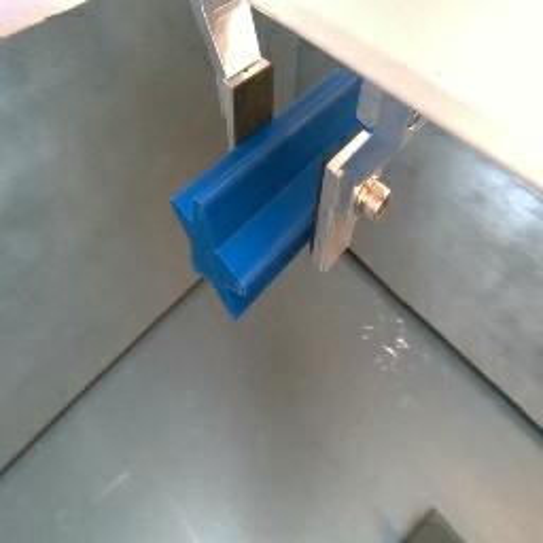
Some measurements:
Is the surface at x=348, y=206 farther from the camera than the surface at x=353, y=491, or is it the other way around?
the surface at x=353, y=491
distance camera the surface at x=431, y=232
32.3cm
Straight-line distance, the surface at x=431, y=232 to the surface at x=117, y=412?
31.9cm
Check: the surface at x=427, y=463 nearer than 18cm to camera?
no
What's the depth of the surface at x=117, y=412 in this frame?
29.2cm
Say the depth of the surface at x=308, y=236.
13.5cm
